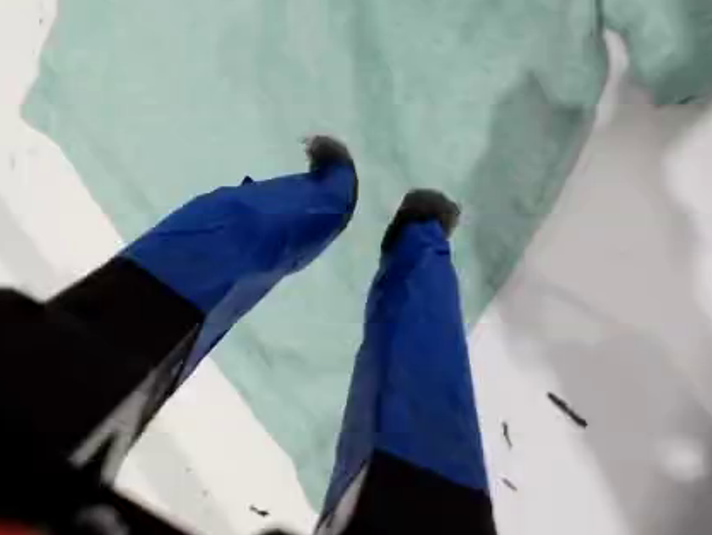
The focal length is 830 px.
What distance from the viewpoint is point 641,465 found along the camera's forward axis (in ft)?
0.90

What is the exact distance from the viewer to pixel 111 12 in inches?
15.31

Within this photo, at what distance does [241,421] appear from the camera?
0.38 m

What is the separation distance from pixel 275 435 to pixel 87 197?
158 mm

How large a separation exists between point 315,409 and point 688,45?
0.671 ft

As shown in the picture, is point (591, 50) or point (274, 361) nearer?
point (591, 50)

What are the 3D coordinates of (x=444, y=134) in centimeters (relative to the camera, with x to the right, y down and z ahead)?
(3.1, -4.7, 29.4)

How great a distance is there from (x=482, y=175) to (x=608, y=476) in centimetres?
11.1

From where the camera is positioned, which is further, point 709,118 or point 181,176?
point 181,176

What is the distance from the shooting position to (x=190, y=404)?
1.313 feet

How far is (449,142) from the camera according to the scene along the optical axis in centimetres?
29.4

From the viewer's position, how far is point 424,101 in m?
0.30

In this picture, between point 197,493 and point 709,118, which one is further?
point 197,493

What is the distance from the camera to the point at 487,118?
28.3 cm

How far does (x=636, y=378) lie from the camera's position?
10.60 inches

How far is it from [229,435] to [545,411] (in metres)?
0.16

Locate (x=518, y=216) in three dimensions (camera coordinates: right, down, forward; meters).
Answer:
(0.055, -0.017, 0.283)
